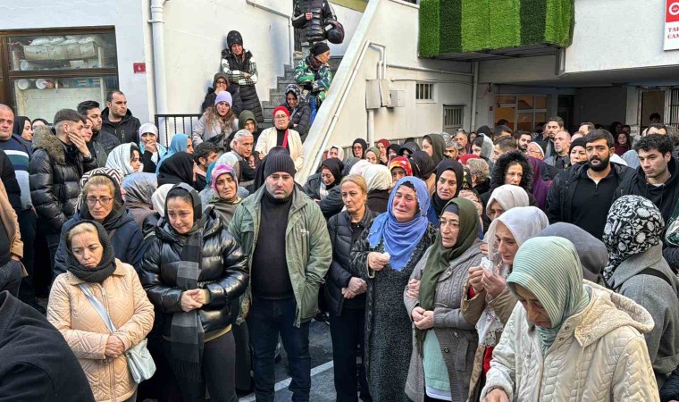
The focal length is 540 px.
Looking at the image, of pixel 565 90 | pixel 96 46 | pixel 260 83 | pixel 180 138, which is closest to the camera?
pixel 180 138

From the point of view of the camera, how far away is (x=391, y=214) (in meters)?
3.95

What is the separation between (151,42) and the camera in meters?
8.62

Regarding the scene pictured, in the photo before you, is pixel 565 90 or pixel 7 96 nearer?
pixel 7 96

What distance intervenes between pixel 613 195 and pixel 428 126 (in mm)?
9990

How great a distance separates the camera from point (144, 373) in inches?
135

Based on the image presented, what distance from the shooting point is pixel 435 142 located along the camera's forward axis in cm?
818

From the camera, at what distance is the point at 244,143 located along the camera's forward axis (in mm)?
6812

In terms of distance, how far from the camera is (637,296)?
8.78 ft

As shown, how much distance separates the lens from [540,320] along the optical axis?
2.06 m

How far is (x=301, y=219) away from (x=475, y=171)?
2.38 m

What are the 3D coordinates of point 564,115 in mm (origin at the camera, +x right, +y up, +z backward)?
(8793, 3339, -21203)

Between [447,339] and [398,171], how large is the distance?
328cm

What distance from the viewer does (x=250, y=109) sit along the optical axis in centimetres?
962

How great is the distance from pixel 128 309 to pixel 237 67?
7.15 meters

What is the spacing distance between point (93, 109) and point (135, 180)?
2.42 meters

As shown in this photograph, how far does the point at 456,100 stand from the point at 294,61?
213 inches

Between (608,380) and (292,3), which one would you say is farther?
(292,3)

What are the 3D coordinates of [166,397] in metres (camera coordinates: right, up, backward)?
(-1.24, -1.41, -3.89)

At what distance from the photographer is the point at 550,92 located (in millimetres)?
19578

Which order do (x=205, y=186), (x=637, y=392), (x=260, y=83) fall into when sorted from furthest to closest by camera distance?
(x=260, y=83) → (x=205, y=186) → (x=637, y=392)

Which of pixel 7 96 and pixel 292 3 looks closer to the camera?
pixel 7 96

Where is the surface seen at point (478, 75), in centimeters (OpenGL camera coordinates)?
(411, 371, -1602)
